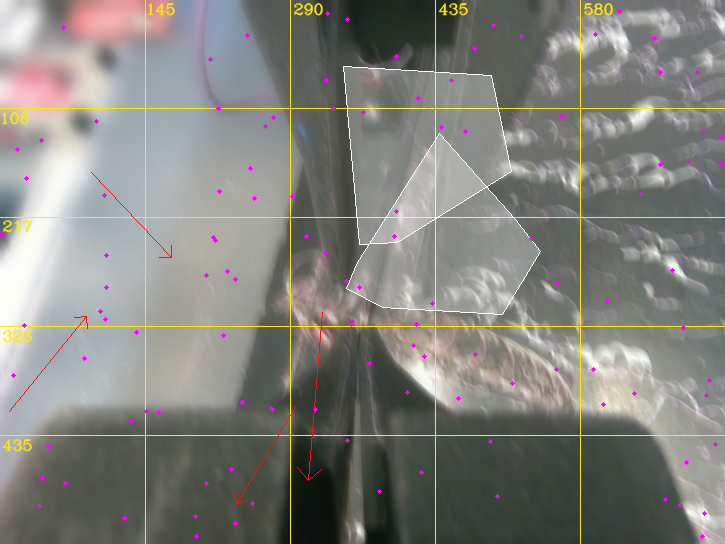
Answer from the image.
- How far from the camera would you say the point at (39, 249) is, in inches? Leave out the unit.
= 24.9
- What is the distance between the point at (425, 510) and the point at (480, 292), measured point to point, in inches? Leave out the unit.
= 15.1
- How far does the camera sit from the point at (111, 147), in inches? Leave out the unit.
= 24.9
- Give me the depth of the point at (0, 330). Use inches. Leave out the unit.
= 24.3
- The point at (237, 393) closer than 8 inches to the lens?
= no
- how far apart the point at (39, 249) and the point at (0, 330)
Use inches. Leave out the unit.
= 4.8
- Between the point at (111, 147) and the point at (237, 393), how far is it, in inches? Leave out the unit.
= 16.5
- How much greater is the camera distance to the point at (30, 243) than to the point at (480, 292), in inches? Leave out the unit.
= 9.6
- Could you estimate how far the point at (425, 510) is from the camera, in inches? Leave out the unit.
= 1.2
